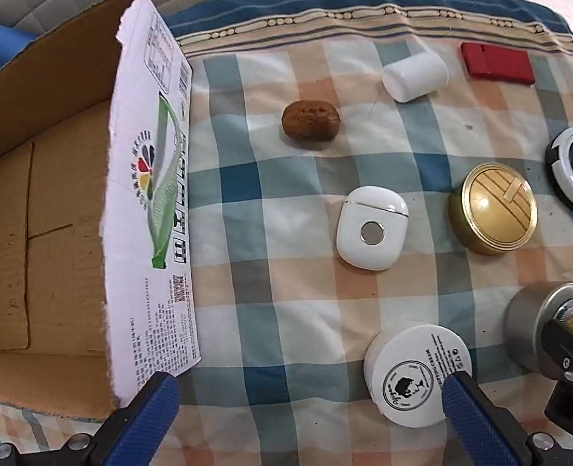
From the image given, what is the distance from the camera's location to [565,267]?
0.605ft

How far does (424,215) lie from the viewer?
209 millimetres

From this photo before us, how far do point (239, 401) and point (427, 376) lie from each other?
0.131 m

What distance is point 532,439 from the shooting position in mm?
53

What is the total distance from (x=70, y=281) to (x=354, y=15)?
342mm

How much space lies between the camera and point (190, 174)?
0.238m

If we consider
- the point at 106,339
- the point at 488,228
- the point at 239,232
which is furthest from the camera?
the point at 239,232

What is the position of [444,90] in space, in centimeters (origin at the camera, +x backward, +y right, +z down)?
(-21.9, 12.4, -12.2)

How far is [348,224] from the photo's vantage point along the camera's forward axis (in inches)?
8.12

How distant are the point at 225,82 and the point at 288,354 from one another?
219 mm

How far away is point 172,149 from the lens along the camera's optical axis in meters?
0.201

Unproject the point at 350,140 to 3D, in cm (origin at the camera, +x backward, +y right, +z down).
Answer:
(-22.4, 4.5, -6.9)

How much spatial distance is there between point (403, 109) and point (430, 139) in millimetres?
31

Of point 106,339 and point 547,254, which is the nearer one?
point 106,339

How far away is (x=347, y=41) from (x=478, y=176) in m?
0.155

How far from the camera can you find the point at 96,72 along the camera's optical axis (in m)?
0.216

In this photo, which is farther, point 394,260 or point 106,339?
point 394,260

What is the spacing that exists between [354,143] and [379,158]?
2.1 centimetres

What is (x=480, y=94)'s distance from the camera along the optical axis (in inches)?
8.39

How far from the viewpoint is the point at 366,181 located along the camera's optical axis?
0.218 metres

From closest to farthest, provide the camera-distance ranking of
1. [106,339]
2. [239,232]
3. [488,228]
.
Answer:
[106,339]
[488,228]
[239,232]

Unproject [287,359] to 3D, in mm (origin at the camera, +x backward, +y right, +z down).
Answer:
(-204, 0, 86)

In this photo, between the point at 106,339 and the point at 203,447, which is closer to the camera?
the point at 106,339
